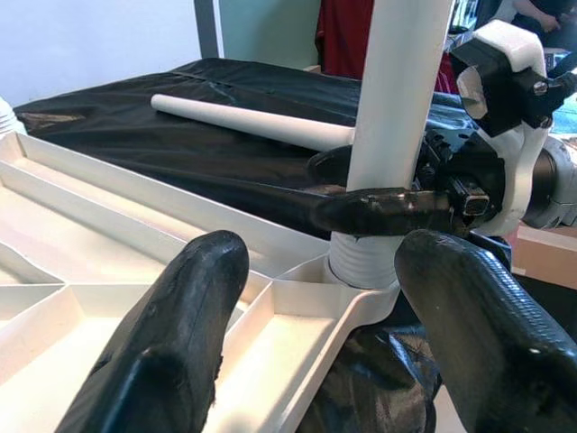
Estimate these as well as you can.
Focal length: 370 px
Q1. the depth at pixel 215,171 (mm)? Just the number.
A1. 425

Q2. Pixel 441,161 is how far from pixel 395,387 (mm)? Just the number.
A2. 135

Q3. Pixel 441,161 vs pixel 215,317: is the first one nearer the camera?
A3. Nope

